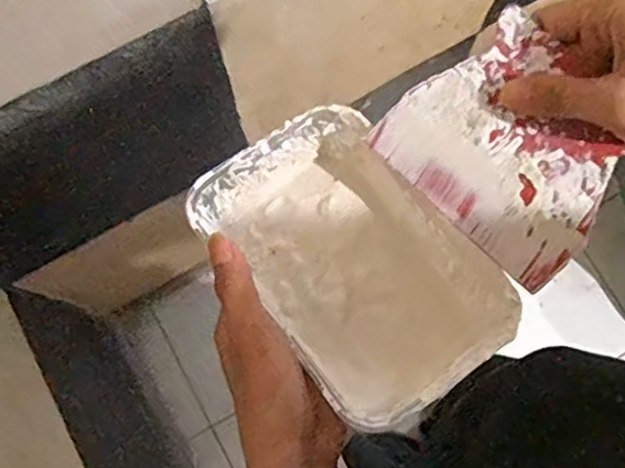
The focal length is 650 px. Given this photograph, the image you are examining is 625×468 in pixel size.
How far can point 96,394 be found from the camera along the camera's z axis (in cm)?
93.3

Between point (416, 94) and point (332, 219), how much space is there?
0.089 m

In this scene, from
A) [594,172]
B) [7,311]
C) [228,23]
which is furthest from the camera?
[7,311]

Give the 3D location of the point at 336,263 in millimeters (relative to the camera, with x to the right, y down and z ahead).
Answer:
(14, 18, 387)

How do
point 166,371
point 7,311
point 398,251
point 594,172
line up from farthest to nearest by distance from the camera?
point 166,371 → point 7,311 → point 398,251 → point 594,172

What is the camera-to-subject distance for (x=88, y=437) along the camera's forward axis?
0.891 meters

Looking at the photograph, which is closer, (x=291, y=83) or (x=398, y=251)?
(x=398, y=251)

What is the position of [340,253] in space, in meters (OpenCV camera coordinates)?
(0.016, 0.012, 0.389)

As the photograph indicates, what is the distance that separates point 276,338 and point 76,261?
73.6 centimetres

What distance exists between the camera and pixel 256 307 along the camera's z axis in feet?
1.105

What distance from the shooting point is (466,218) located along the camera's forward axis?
35.9 centimetres

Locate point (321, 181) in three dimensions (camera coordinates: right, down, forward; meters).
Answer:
(0.005, -0.033, 0.404)

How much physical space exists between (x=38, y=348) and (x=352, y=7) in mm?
606

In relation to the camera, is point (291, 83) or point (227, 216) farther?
point (291, 83)

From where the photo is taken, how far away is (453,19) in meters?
0.860

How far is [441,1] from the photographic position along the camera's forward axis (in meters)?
0.805

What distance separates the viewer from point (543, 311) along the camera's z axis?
140.8 centimetres

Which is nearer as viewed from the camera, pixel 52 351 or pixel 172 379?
pixel 52 351

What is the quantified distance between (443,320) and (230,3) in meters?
0.358

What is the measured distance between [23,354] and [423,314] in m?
0.653

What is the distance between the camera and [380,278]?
0.379m

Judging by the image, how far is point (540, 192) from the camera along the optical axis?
352 mm

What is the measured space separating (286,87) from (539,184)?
478mm
